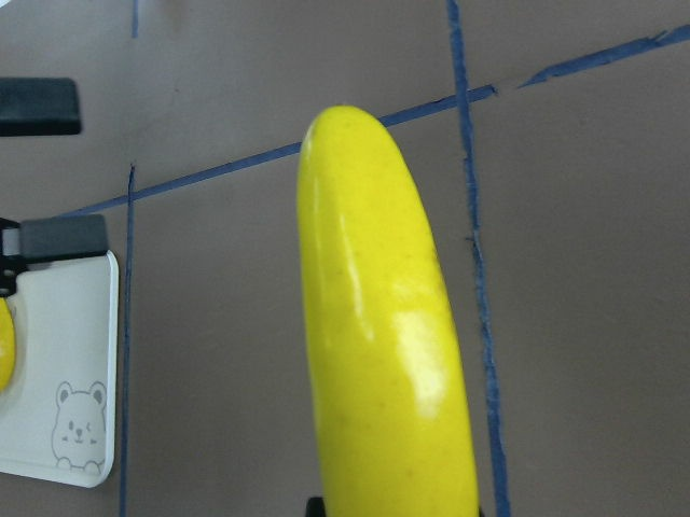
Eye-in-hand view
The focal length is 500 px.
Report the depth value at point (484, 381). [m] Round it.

That's 0.35 m.

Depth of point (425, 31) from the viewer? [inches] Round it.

Roughly 16 in.

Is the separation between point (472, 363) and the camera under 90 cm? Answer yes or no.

yes

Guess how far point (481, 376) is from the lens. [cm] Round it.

35 cm or so.

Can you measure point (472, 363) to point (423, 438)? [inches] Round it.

approx 10 in

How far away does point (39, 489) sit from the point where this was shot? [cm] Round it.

It's about 61 cm away.

